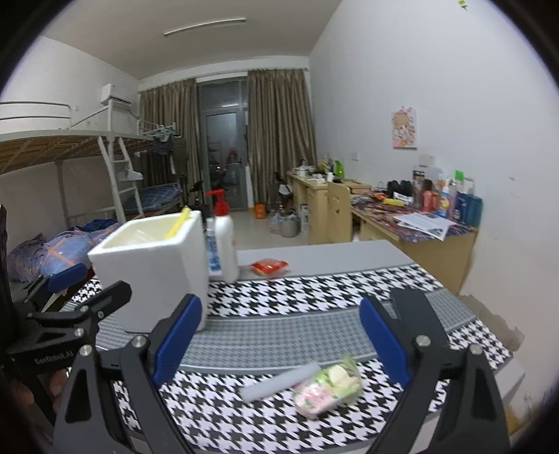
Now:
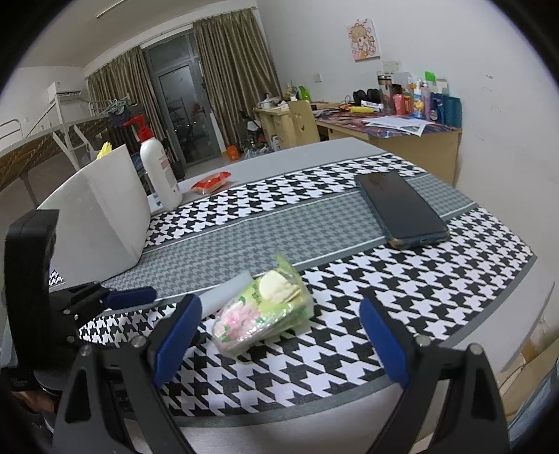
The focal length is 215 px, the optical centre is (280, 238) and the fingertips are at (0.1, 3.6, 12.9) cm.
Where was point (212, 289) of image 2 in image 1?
[288, 370]
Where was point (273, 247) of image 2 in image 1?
[329, 344]
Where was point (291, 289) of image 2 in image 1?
[353, 380]
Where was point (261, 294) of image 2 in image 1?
[332, 380]
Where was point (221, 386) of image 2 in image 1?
[297, 434]
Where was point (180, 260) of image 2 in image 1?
[251, 339]
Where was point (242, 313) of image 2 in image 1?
[319, 391]
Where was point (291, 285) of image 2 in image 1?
[353, 377]
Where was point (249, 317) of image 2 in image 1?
[326, 394]
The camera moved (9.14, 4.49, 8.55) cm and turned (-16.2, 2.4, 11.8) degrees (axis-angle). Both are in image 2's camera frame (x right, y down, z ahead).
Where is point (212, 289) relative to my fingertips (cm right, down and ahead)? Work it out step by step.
Same point in image 1: (288, 370)
Lens distortion: too large to triangulate
Depth by eye ≈ 18.9 cm
Right of the camera ≈ -6.2 cm
Down from the camera ≈ 4.8 cm
From the fingertips = (right, down, depth) - fingertips = (-6.2, 4.8, 18.9) - (0.1, 3.6, 12.9) = (-6.3, 1.2, 6.0) cm
Between the fingers? no
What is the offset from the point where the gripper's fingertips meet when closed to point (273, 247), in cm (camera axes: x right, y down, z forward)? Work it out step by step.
Same point in image 1: (329, 344)
Lens distortion: too large to triangulate
Depth by eye ≈ 23.5 cm
Right of the camera = (x - centre x) * depth / focal length = (273 - 280) * 23.5 / 215 = -0.8 cm
Down from the camera = (y - centre y) * depth / focal length = (247 - 238) * 23.5 / 215 = 1.0 cm
From the fingertips = (right, down, depth) - fingertips = (-0.8, 1.0, 23.5) - (0.1, 3.6, 12.9) = (-0.9, -2.6, 10.6) cm
Between the fingers? no
